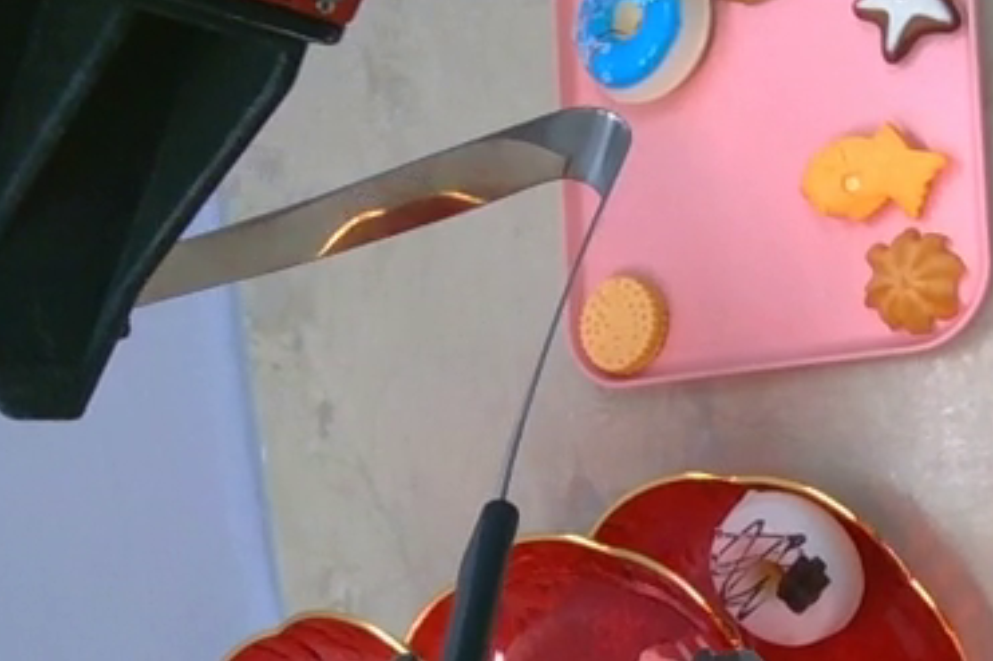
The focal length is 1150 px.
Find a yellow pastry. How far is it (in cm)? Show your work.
Pixel: (865, 172)
Edge pixels: (820, 150), (924, 205)
Span in the image = √((924 - 820)² + (205 - 150)²) = 118 px
Actual span ≈ 5.1 cm
Distance = focal length × actual span / span in the image = 1150 × 5.1 / 118 = 49.7 cm
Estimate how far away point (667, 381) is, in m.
0.552
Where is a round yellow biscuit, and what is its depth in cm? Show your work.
Pixel: (622, 314)
Edge pixels: (623, 276), (623, 375)
Span in the image = 375 - 276 = 99 px
Actual span ≈ 4.8 cm
Distance = focal length × actual span / span in the image = 1150 × 4.8 / 99 = 55.8 cm
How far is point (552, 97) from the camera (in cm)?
60.4
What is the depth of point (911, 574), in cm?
45.4
